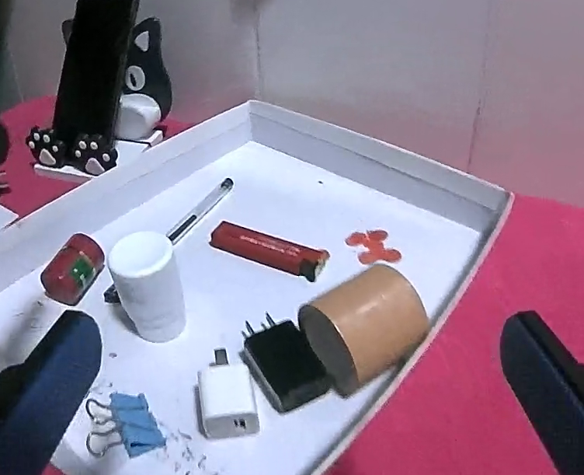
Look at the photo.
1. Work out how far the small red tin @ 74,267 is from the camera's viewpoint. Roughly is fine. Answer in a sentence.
In this image, the depth of the small red tin @ 74,267 is roughly 28 cm.
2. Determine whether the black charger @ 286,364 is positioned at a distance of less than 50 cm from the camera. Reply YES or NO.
YES
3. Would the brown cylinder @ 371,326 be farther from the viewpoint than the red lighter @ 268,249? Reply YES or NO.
NO
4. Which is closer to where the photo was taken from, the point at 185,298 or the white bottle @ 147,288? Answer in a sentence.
The point at 185,298 and the white bottle @ 147,288 differ in depth, and the closer of them is the white bottle @ 147,288.
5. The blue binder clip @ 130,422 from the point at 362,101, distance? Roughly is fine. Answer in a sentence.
In the real scene, the blue binder clip @ 130,422 and the point at 362,101 are separated by 30 cm, point to point.
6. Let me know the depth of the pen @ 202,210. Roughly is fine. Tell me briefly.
Measured from the camera, the pen @ 202,210 is 36 cm away.
